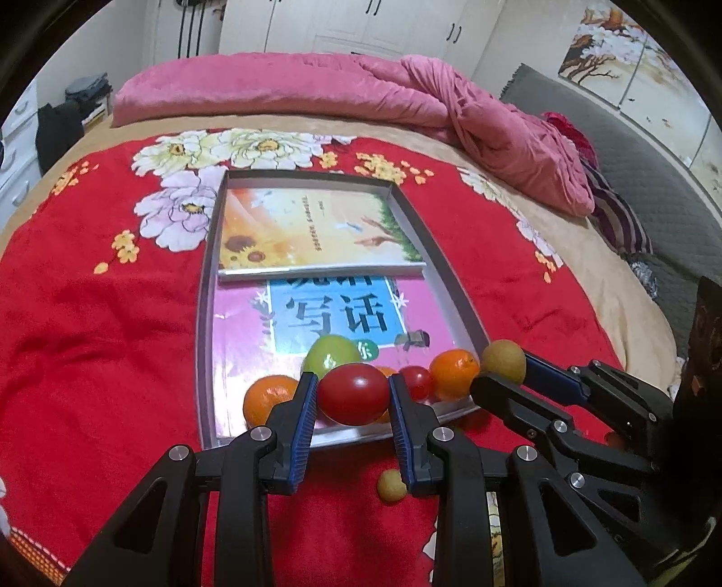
**Question:** From where this photo was taken, how far away is the pink quilt at (361, 90)? Use meters. Roughly is fine. Digits only.
**Answer:** 0.54

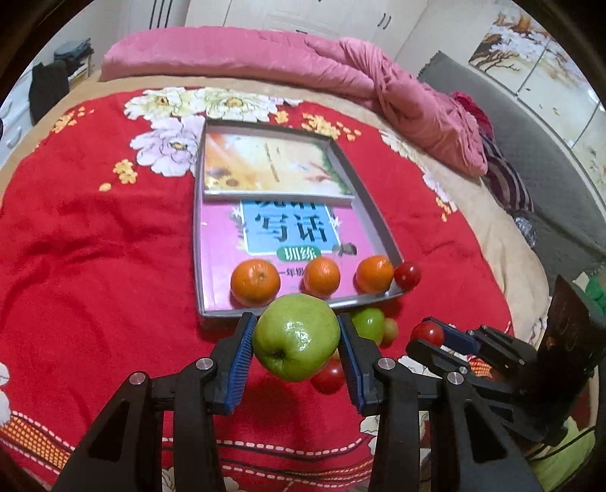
**Question:** From where this photo was taken, how far away is the spot at pixel (351, 372)? Use meters. Roughly is fine. Digits only.
**Answer:** 0.08

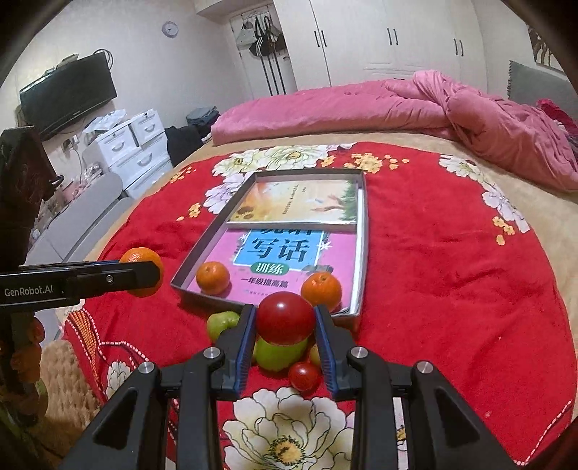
**Question:** From where this photo was taken, how far away is the small tomato at (304, 376)? Use meters. Roughly is fine. Digits only.
**Answer:** 0.17

